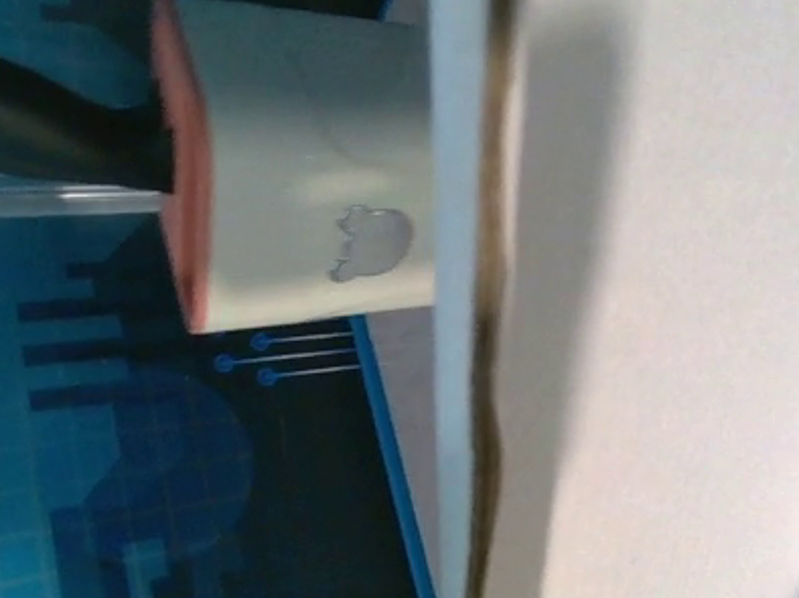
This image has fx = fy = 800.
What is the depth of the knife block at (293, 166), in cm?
38.5
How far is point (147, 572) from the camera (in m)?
0.67
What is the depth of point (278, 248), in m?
0.37
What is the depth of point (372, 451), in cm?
78.9
